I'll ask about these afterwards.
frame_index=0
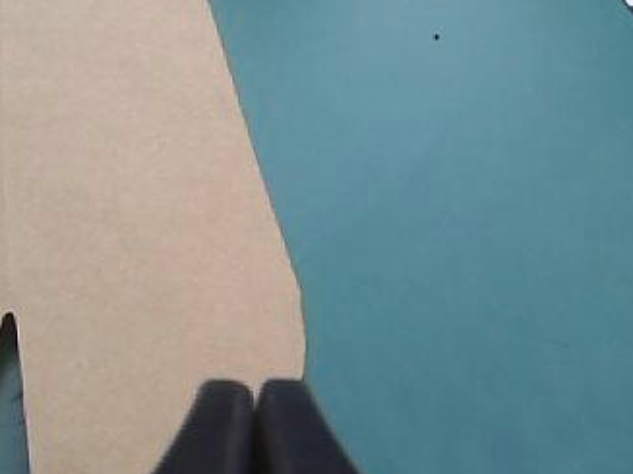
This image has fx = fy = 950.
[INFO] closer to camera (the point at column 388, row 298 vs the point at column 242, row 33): the point at column 388, row 298
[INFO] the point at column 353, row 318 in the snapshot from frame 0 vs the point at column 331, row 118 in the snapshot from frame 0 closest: the point at column 353, row 318 in the snapshot from frame 0
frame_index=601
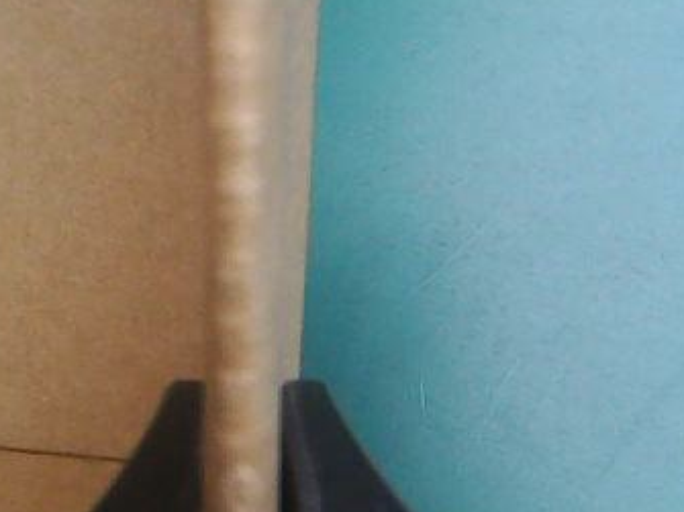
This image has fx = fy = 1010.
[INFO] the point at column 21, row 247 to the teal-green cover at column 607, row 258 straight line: 250 mm
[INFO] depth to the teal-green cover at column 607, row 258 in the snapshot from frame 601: 377 mm
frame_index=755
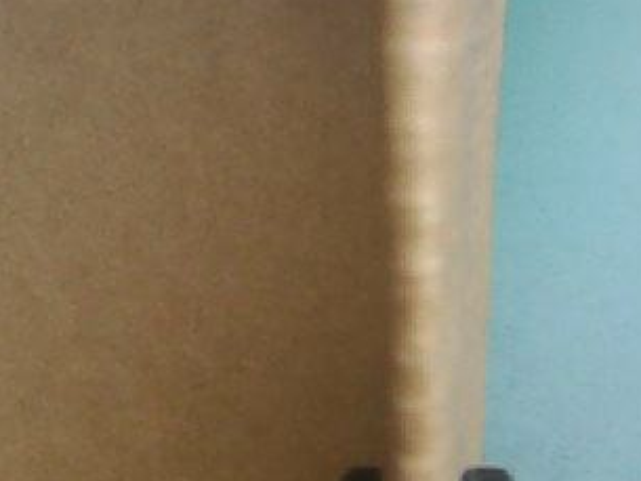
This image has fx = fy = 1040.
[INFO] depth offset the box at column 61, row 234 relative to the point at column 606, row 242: -279 mm
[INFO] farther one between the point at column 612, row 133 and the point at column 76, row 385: the point at column 612, row 133
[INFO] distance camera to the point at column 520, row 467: 417 mm
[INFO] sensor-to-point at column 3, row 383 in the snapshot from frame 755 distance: 190 mm
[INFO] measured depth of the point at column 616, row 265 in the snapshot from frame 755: 454 mm
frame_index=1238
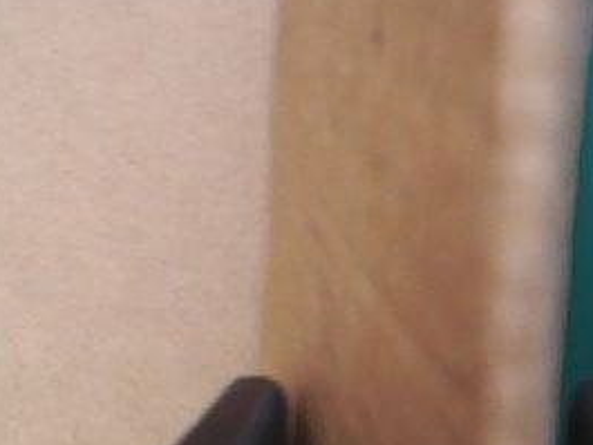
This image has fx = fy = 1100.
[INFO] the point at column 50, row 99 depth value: 193 mm
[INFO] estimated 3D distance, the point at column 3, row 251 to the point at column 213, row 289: 39 mm
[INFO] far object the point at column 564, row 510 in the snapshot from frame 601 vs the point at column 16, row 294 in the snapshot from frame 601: the point at column 564, row 510 in the snapshot from frame 601
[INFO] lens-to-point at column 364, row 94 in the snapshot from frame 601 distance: 401 mm
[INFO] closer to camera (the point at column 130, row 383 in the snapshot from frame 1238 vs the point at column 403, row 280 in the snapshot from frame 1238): the point at column 403, row 280 in the snapshot from frame 1238
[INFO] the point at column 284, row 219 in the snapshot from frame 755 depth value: 175 mm
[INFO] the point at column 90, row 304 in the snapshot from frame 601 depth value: 182 mm
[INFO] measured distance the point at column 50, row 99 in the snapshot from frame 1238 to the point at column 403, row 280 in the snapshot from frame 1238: 113 mm
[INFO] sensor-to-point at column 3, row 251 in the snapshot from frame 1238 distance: 200 mm
